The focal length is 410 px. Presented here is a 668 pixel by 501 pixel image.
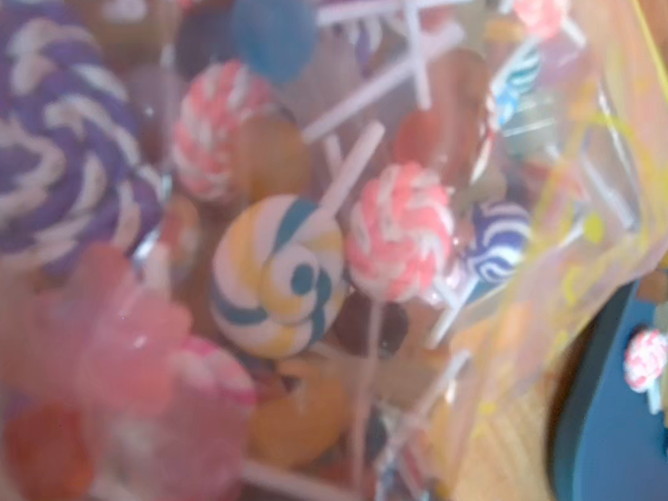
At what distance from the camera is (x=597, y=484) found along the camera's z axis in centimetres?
17.3

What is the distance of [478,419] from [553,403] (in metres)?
0.04

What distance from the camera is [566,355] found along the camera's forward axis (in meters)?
0.17

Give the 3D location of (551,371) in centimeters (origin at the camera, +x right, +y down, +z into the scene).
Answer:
(8.4, 4.4, 16.2)

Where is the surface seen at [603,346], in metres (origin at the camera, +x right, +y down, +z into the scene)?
(0.104, 0.035, 0.161)

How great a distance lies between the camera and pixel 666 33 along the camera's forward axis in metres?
0.21

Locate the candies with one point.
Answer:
(279, 269)

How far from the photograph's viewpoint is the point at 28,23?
63mm

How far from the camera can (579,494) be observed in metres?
0.15

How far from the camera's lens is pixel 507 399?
0.482 feet

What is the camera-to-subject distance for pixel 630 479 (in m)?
0.19

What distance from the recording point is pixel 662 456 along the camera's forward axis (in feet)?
0.66

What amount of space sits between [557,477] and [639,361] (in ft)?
0.22

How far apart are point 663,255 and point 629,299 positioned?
3.6cm
